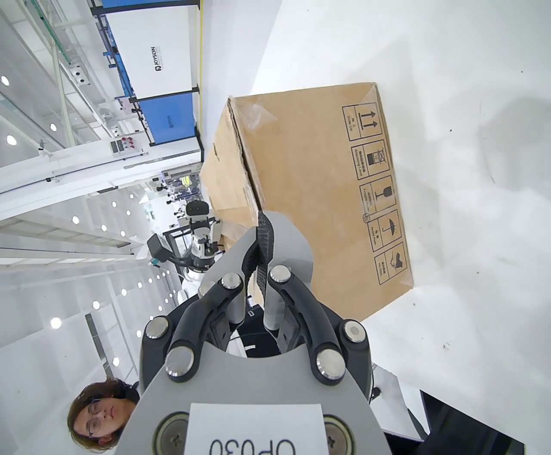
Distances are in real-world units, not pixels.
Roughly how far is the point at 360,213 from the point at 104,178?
191.08 inches

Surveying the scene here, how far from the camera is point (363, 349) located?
0.066 metres

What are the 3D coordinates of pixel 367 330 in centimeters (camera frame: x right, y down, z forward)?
(18.5, 19.9, 35.3)

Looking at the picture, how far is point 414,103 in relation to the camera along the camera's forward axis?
176mm

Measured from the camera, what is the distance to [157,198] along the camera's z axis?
5936 millimetres

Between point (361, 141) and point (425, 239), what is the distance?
0.126 meters

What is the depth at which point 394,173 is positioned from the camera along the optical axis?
0.712 feet

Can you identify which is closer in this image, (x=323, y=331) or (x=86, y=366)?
(x=323, y=331)

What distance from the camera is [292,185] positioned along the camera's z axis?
17.2 centimetres

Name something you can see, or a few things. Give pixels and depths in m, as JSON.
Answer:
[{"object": "white table", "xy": [473, 216], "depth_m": 0.163}]

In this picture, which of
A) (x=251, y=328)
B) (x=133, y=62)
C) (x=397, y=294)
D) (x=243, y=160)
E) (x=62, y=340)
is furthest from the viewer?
(x=62, y=340)

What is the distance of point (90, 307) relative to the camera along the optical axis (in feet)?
15.176

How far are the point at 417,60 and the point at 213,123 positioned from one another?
362.6 centimetres

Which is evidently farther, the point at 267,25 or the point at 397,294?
the point at 267,25

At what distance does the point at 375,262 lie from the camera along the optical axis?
212mm

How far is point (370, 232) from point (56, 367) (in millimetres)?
5616

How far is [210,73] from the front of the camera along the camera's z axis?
2.717 metres

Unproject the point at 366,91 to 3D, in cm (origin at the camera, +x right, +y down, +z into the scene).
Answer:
(10.1, -12.3, 19.4)
